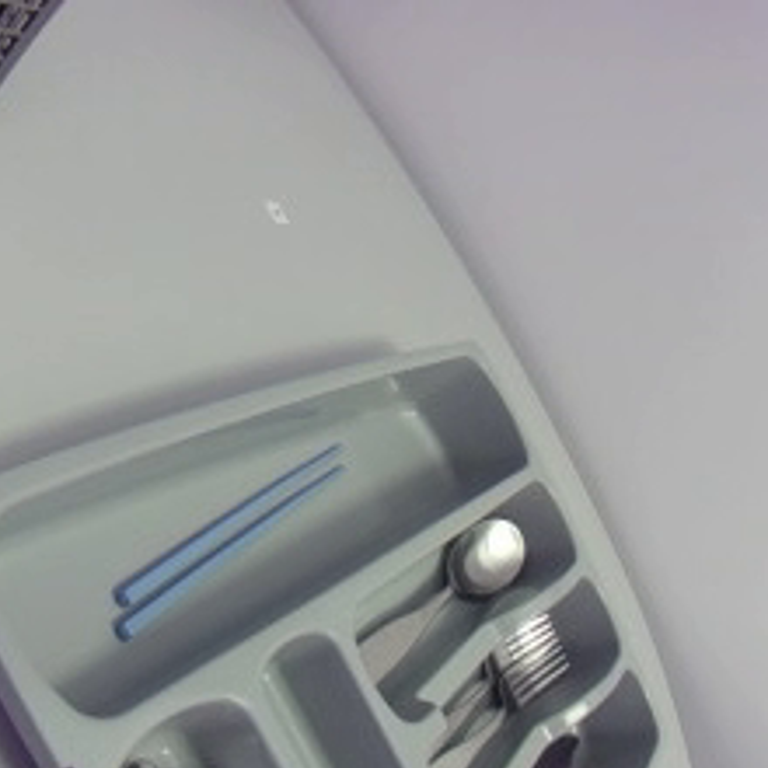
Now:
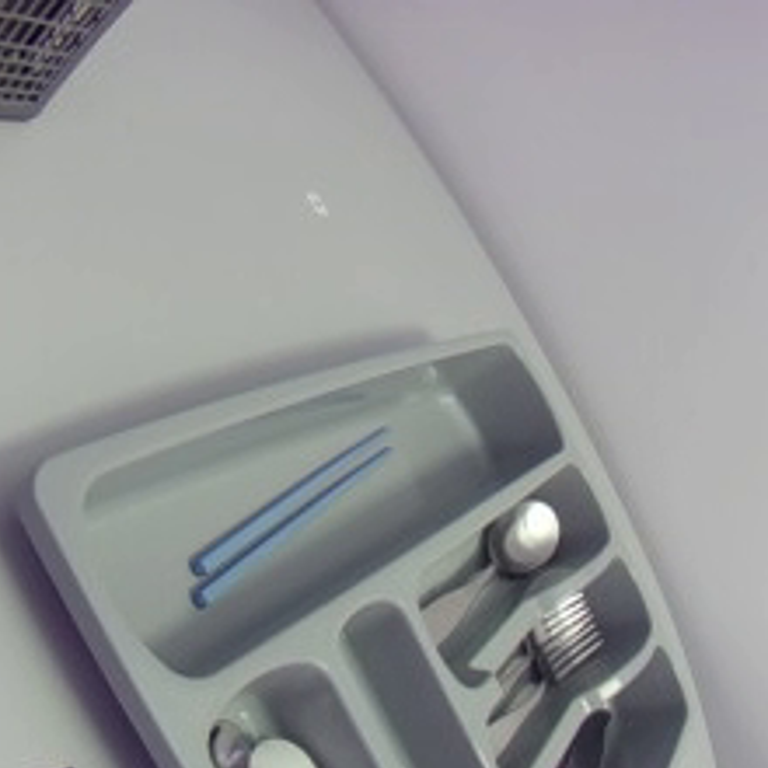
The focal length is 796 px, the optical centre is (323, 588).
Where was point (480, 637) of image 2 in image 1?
[431, 664]
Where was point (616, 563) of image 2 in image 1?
[583, 583]
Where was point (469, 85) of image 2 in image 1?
[446, 86]
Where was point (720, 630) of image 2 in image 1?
[698, 647]
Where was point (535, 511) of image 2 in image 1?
[498, 529]
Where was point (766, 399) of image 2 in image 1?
[747, 411]
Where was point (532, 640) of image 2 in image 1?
[492, 664]
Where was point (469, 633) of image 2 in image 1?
[420, 660]
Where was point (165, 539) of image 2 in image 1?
[86, 569]
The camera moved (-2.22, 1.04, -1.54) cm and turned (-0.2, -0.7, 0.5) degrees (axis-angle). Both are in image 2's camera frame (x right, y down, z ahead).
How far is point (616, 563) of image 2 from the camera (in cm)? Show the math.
In image 1: (583, 583)
Lens distortion: too large to triangulate
Depth ≈ 48.3 cm
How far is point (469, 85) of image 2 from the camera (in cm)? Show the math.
In image 1: (446, 86)
Lens distortion: too large to triangulate
Depth ≈ 64.0 cm
